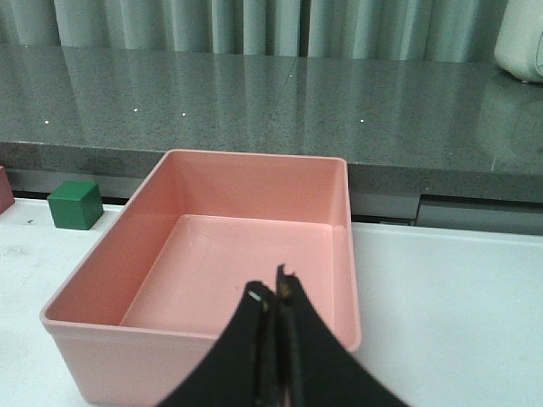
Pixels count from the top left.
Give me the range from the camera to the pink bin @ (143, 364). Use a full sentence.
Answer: The pink bin @ (143, 364) is at a depth of 13.4 inches.
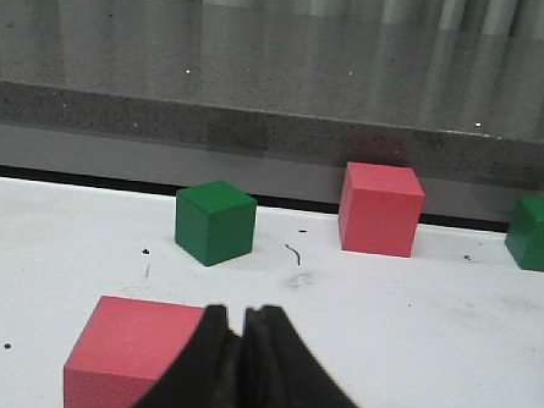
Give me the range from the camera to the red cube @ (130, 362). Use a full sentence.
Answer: The red cube @ (130, 362) is at a depth of 11.1 inches.
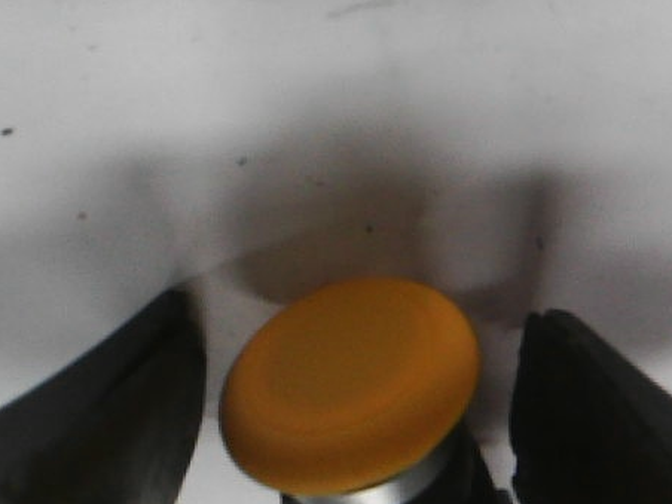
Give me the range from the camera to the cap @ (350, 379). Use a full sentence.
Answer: The cap @ (350, 379) is at a depth of 3.9 inches.
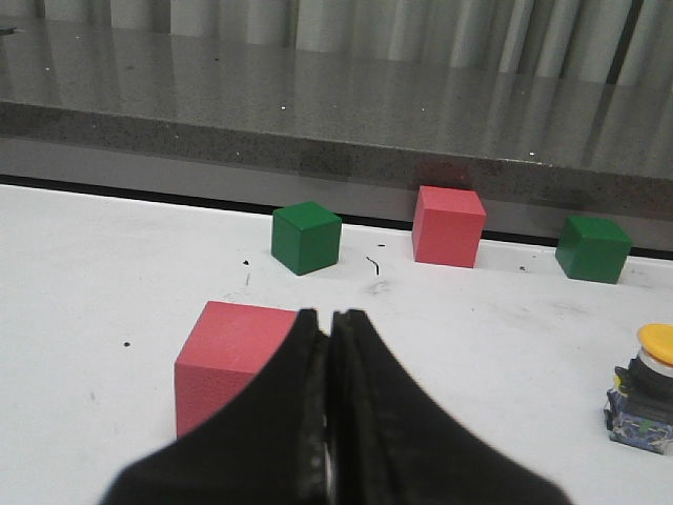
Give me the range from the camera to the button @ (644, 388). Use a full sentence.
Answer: The button @ (644, 388) is at a depth of 12.6 inches.
